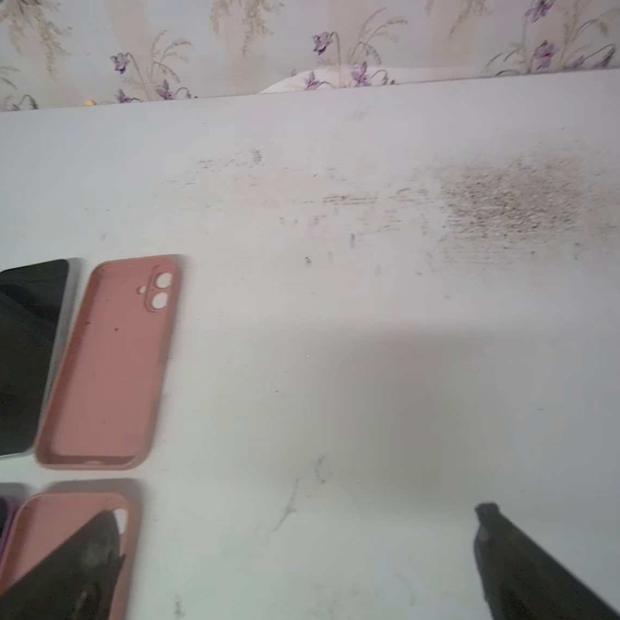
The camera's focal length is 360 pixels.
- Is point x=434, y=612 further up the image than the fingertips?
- No.
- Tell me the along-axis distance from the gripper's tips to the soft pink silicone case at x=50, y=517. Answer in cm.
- Approximately 8.3 centimetres.
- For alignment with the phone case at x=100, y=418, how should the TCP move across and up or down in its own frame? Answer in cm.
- Left: 13.0 centimetres / down: 7.6 centimetres.
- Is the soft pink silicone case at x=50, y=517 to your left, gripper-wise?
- Yes.
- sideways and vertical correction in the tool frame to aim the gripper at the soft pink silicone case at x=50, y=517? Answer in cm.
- Left: 14.6 centimetres / down: 10.8 centimetres.
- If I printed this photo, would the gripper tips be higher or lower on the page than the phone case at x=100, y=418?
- Lower.
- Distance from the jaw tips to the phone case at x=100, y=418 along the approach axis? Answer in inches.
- Approximately 5.1 inches.
